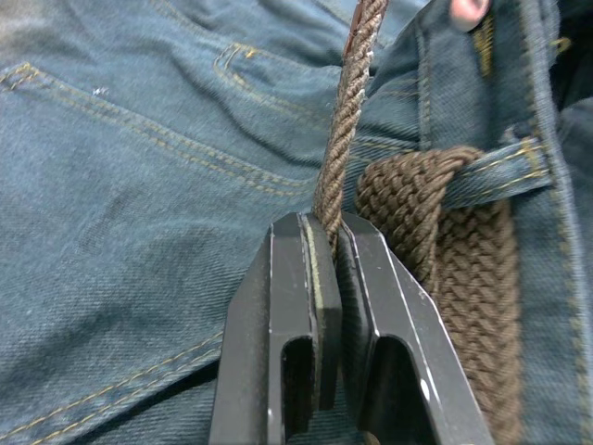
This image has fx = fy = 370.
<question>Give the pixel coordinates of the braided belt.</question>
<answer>(x=344, y=120)</answer>
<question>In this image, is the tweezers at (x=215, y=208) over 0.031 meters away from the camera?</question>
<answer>I can't spot any tweezers.</answer>
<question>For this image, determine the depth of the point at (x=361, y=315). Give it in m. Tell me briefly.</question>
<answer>0.060 meters from the camera.</answer>
